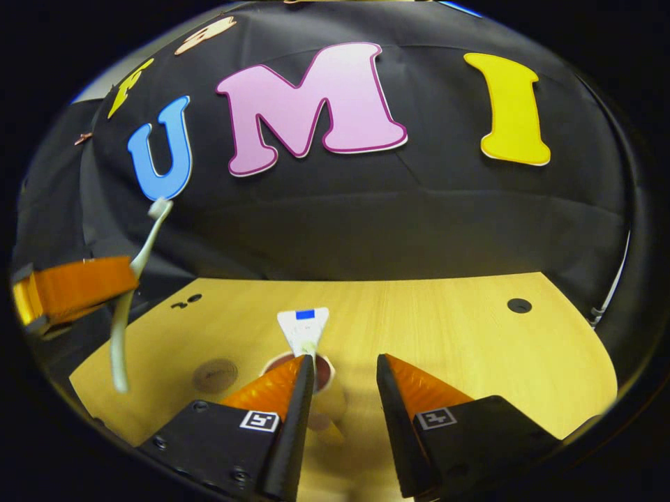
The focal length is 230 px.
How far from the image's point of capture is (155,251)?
0.660 m

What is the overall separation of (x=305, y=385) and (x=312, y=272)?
46.8cm

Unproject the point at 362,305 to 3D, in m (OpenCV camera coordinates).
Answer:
(0.056, 0.125, 0.444)

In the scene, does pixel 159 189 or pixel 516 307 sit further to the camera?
pixel 159 189

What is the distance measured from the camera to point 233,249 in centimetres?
57.8

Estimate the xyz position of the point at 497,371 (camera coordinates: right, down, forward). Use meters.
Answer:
(0.218, 0.182, 0.197)

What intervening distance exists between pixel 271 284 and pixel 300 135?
44.8 cm

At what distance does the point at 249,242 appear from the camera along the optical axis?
1.805 ft

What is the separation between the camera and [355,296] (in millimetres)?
479

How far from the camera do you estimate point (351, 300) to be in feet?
1.528

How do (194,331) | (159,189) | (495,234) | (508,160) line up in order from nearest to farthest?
(508,160) → (495,234) → (194,331) → (159,189)

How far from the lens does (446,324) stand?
0.327 m

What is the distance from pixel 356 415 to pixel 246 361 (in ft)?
0.709

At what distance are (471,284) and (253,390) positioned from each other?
48.2cm

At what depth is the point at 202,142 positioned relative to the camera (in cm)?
39.7

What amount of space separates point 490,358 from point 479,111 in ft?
1.537

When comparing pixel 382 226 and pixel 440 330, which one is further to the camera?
pixel 382 226

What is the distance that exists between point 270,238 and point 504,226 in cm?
53.4

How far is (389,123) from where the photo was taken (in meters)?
0.323

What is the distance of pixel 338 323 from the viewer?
39.7 centimetres

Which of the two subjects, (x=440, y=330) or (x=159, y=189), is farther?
(x=159, y=189)

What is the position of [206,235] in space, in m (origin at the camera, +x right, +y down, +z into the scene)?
(-0.366, -0.053, 0.565)

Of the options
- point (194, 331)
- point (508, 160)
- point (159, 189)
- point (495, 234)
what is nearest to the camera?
point (508, 160)
